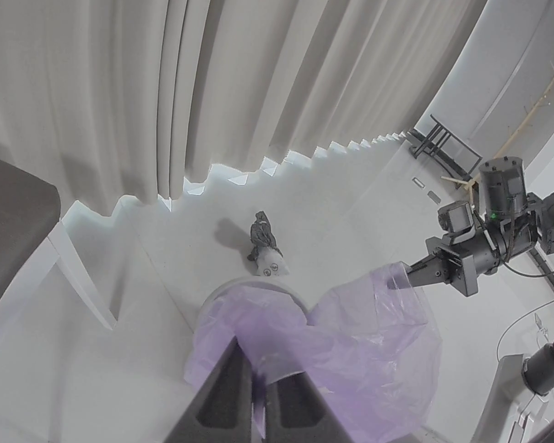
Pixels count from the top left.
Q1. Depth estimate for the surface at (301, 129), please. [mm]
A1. 1134 mm.

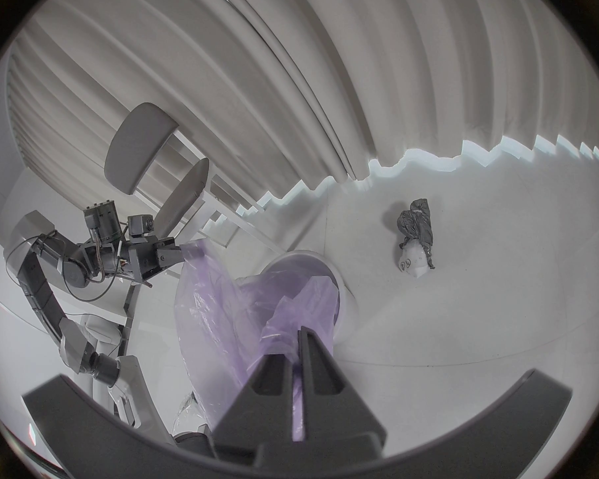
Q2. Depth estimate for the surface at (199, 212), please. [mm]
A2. 440 mm.

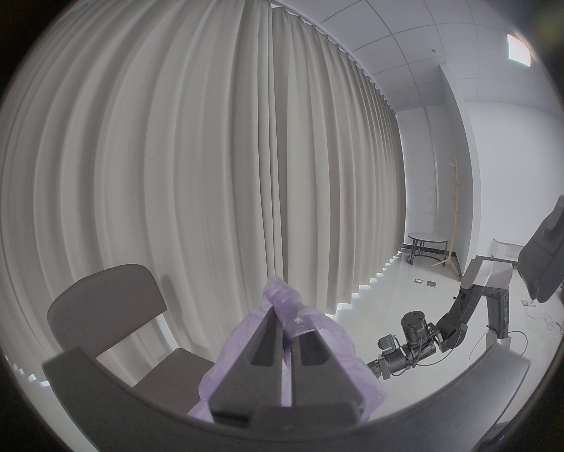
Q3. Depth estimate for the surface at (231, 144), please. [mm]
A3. 620 mm.

